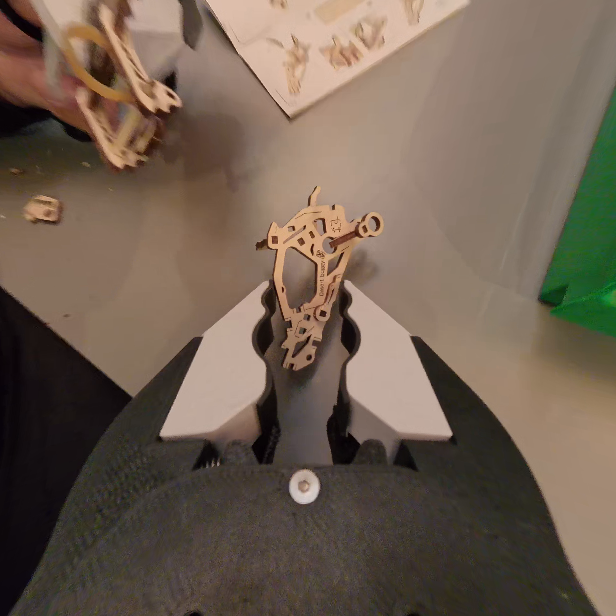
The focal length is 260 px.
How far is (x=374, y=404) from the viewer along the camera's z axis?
6.9 cm

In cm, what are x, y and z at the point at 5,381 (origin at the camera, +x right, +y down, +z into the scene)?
(-22.4, 5.4, 19.1)

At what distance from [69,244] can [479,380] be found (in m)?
0.306

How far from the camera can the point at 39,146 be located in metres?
0.237

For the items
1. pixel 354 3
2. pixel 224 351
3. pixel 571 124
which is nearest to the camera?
pixel 224 351

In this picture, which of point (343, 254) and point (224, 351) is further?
point (343, 254)

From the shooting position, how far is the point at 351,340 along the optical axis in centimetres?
10.4

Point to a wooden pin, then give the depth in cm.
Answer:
(363, 230), 14.1 cm

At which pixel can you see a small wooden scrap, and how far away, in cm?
[43,208], 21.3 cm

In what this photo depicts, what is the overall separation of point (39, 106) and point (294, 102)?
0.626ft

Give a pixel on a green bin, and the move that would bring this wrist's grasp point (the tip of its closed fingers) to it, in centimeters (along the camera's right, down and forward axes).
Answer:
(593, 233), offset (13.1, -2.0, -3.3)

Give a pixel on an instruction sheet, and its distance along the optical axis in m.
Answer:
(333, 43), 0.209 m

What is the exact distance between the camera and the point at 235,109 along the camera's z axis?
8.35 inches

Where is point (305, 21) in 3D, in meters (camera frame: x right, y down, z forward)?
(-0.002, -0.240, 0.217)

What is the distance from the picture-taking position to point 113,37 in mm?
84

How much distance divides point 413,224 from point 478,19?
0.577 feet

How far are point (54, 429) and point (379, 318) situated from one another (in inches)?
9.34

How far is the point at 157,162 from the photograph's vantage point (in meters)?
0.212

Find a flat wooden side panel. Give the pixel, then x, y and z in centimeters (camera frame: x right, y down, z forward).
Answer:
[300,266], at (-0.5, -2.8, 17.4)

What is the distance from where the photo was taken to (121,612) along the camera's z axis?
0.118 feet

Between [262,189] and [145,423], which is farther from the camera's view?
[262,189]

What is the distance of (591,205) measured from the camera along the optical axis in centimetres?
13.2
